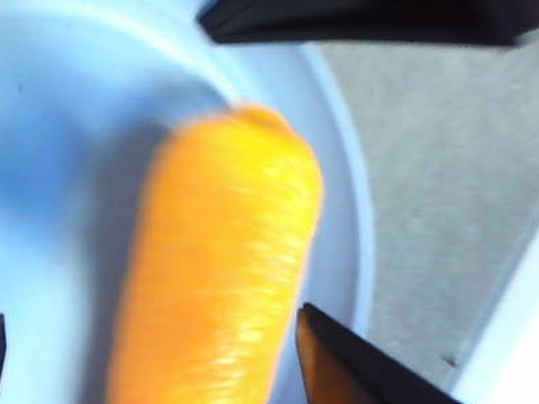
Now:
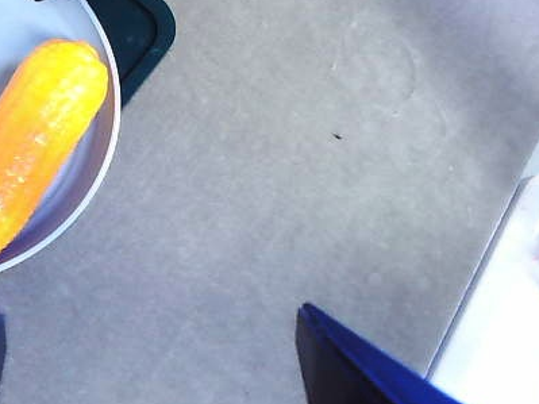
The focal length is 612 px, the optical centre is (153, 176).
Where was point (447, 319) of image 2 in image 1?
[500, 277]
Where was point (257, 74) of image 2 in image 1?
out of view
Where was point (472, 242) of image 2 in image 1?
[534, 182]
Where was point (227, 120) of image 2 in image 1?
hidden
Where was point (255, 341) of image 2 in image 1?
hidden
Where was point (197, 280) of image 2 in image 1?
hidden
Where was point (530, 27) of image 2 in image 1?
out of view
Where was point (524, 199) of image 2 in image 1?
out of view
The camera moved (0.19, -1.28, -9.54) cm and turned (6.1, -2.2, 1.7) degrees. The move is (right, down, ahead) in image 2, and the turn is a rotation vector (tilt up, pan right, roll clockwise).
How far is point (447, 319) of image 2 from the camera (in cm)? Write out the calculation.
In image 1: (500, 277)
Lens distortion: small
With the camera's turn undone = (500, 277) rotated by (-6.1, 2.2, -1.7) degrees = (544, 337)
Disparity in x = 544 - 447 = 97 px
Pixels from centre = 544 - 153 = 391 px
Depth = (focal length * move right - pixels from centre * move ahead) / disparity = (612 * 0.19 - 391 * (-9.54)) / 97 = (116.28 - (-3730.14)) / 97 = 3846.42 / 97 = 39.7 cm
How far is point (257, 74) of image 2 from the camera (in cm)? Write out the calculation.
In image 1: out of view, so can't triangulate
Depth by eye: about 40.2 cm
